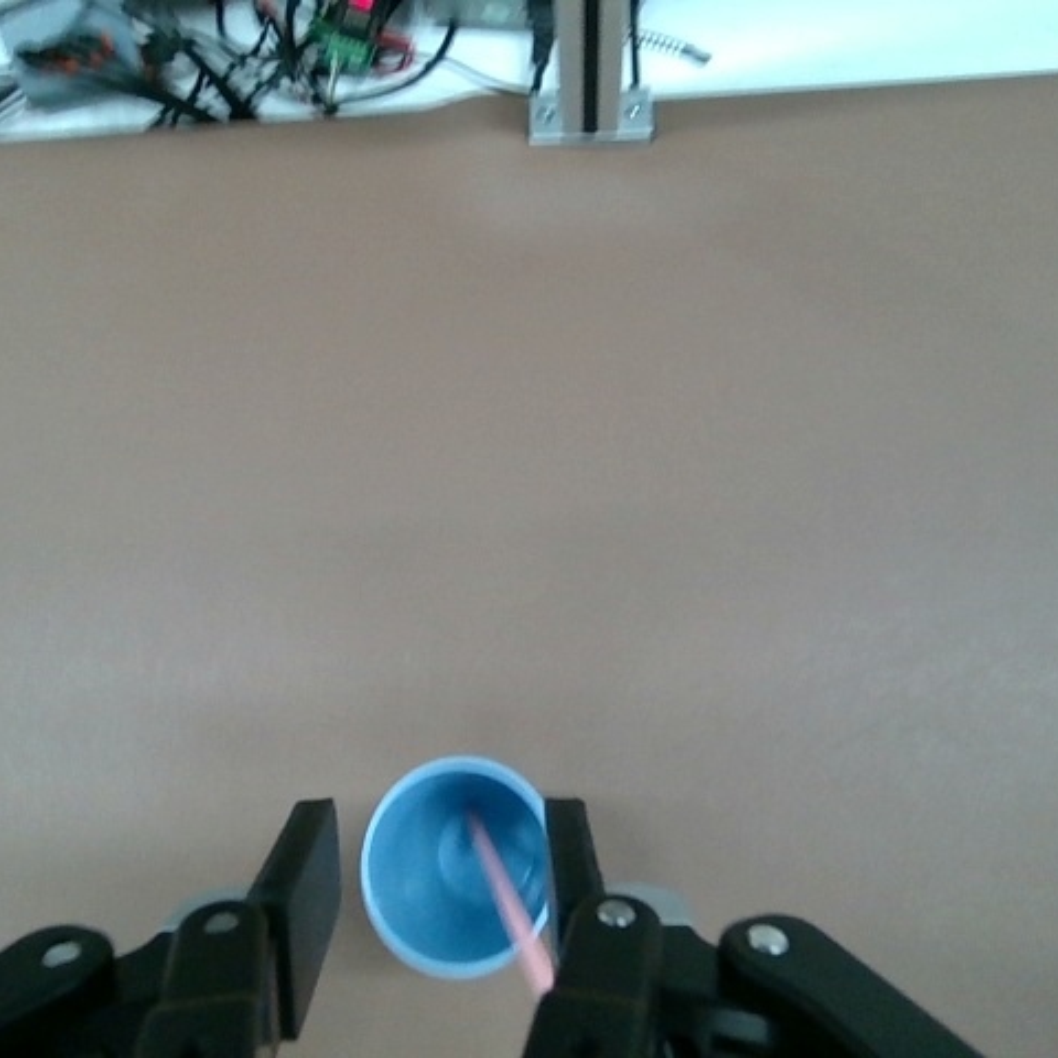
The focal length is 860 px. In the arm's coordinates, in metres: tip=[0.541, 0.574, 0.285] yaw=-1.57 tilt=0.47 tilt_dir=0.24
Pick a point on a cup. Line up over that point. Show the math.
Cup: pixel (422, 882)
Going straight down, the gripper lands at: (539, 837)
Error right in the image ≈ -0.050 m
Error up in the image ≈ -0.019 m
Image right, in the arm's axes = (cos(yaw), sin(yaw)) = (cos(-1.57), sin(-1.57)) = (0.001, -1.000)
Image up, in the arm's axes = (-sin(yaw), cos(yaw)) = (1.000, 0.001)
Move = error right × image right + error up × image up = -0.050 × (0.001, -1.000) + (-0.019) × (1.000, 0.001) = (-0.019, 0.050) m
Goal = tip + move = (0.541, 0.574) + (-0.019, 0.050) = (0.522, 0.624) m
Distance to move = √((-0.019)² + 0.050²) = 0.053 m
Already lined up (within 0.02 m)? 0.053 ≥ 0.02, so no
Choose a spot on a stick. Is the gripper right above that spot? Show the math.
Stick: pixel (503, 891)
Going straight down, the gripper lands at: (539, 837)
Error right in the image ≈ -0.013 m
Error up in the image ≈ -0.022 m
Image right, in the arm's axes = (cos(yaw), sin(yaw)) = (cos(-1.57), sin(-1.57)) = (0.001, -1.000)
Image up, in the arm's axes = (-sin(yaw), cos(yaw)) = (1.000, 0.001)
Move = error right × image right + error up × image up = -0.013 × (0.001, -1.000) + (-0.022) × (1.000, 0.001) = (-0.022, 0.013) m
Goal = tip + move = (0.541, 0.574) + (-0.022, 0.013) = (0.519, 0.587) m
Distance to move = √((-0.022)² + 0.013²) = 0.026 m
Lined up (within 0.02 m)? 0.026 ≥ 0.02, so no
